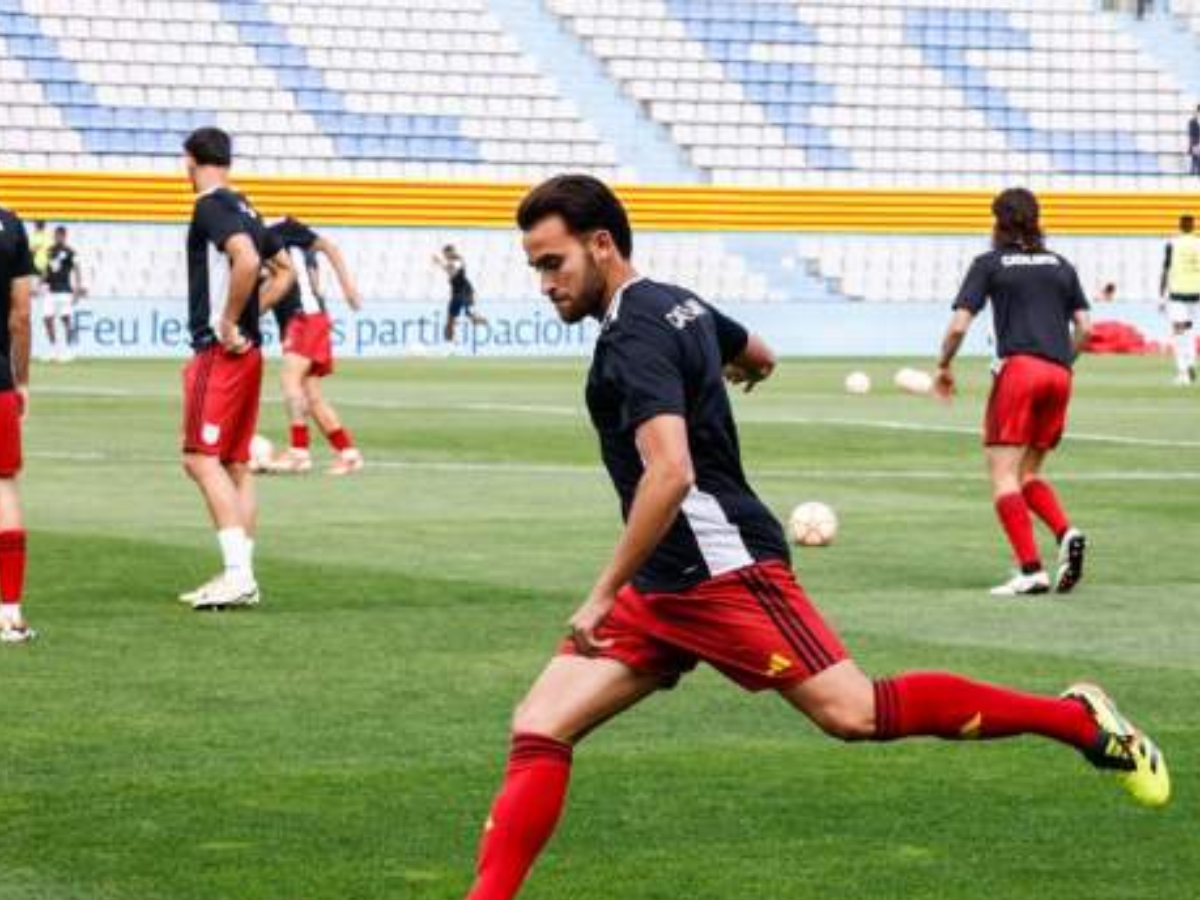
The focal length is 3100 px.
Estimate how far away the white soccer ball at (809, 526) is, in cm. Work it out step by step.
Edges: (787, 524), (838, 524)
True size ~ 29.7 cm
Apparent size = 838 - 787 = 51 px
Depth = focal length * true size / apparent size = 3100 * 29.7 / 51 = 1805.3 cm
